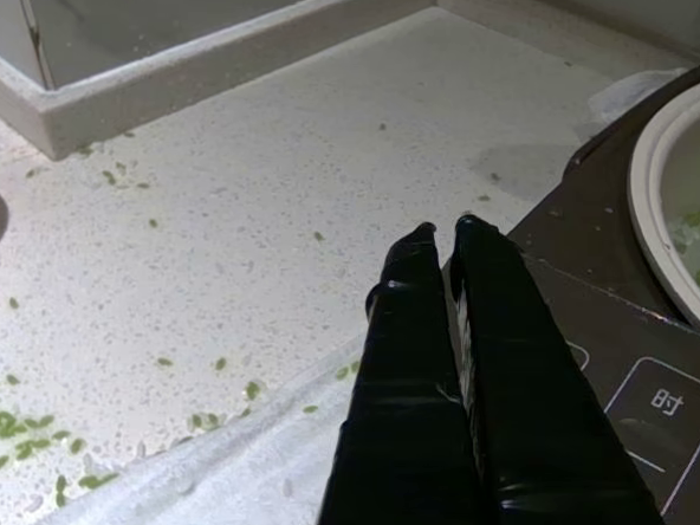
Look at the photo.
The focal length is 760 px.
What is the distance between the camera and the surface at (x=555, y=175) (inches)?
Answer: 22.3 in
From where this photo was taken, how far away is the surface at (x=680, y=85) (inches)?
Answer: 13.0 in
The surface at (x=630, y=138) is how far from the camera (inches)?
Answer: 11.6 in
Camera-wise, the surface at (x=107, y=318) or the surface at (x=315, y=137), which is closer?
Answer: the surface at (x=107, y=318)
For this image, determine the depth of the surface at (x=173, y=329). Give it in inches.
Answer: 17.5 in
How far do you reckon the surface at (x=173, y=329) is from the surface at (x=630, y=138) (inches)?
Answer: 10.7 in
